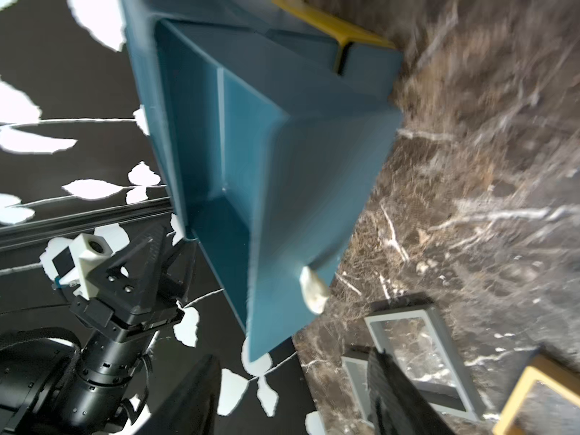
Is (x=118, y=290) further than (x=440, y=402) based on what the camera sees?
No

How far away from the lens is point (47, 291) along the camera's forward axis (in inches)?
22.19

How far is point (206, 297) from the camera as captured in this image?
66.9 centimetres

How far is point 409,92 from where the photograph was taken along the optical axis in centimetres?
25.0

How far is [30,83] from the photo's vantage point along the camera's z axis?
0.340m

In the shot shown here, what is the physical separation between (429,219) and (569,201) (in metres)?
0.102

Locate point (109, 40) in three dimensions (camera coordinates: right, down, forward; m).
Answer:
(-0.241, -0.219, 0.332)

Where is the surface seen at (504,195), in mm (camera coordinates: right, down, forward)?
(176, -17, 200)

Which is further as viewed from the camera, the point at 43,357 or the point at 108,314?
the point at 43,357

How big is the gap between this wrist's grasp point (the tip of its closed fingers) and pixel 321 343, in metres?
0.481

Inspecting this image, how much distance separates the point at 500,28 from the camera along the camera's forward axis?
0.183 m

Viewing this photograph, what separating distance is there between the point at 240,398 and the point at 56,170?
0.623 m

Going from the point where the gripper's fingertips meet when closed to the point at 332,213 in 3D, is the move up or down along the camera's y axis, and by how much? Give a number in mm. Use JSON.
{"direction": "up", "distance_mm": 55}

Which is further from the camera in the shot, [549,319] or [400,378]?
[549,319]

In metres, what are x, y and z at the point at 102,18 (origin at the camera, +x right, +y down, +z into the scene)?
(-0.233, -0.231, 0.310)

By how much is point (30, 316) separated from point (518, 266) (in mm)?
851

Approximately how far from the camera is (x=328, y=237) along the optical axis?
13.8 cm

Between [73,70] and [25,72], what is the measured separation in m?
0.052

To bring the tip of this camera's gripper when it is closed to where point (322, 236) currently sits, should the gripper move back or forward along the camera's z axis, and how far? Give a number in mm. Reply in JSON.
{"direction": "forward", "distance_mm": 39}

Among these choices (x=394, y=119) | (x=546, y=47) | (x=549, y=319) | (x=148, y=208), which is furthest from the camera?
(x=148, y=208)

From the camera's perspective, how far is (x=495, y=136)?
0.647ft

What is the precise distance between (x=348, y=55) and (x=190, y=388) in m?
0.241

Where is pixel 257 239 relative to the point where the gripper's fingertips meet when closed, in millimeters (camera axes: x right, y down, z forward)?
(-15, -44, 9)

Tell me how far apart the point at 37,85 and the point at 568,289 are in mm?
622

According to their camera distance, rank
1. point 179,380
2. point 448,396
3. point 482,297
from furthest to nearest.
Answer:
point 179,380
point 448,396
point 482,297

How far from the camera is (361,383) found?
42.5cm

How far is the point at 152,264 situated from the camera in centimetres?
22.3
